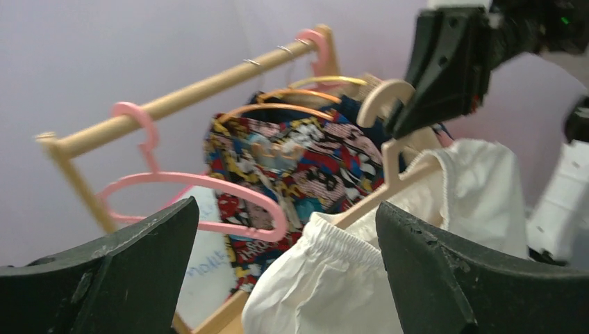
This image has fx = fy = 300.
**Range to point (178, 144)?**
870 mm or so.

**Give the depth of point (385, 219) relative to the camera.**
134 mm or so.

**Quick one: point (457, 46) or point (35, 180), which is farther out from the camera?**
That's point (35, 180).

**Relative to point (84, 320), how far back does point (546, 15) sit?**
That's about 244 mm.

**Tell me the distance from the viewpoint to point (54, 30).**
Roughly 602 mm.

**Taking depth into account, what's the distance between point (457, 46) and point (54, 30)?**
About 732 mm, straight-line.

